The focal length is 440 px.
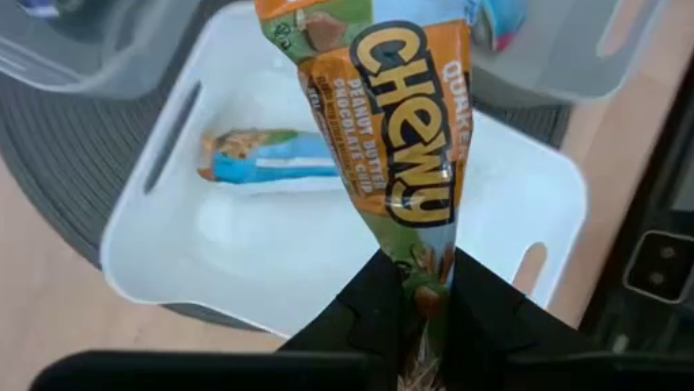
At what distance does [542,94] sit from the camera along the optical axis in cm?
23.0

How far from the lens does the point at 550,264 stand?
8.80 inches

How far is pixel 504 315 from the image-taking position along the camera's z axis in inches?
2.69

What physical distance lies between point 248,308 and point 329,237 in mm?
64

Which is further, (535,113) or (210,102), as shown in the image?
(535,113)

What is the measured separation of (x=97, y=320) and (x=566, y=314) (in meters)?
0.309

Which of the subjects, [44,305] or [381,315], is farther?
[44,305]

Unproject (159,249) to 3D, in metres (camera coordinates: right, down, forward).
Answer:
(-0.089, 0.026, 0.213)

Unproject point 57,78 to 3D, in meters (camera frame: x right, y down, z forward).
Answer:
(-0.167, -0.068, 0.254)

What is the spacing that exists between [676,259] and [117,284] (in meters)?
0.320

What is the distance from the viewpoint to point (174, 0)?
0.261m

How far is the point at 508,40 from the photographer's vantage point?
0.277 metres

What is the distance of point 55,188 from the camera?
0.258 metres

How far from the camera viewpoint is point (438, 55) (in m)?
0.072

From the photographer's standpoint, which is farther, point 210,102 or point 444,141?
point 210,102

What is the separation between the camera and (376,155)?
79mm

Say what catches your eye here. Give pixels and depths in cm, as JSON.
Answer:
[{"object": "orange-and-blue granola bar", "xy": [385, 98], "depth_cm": 7.5}, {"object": "blue bar", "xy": [274, 153], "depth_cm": 24.0}]

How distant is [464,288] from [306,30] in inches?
2.08
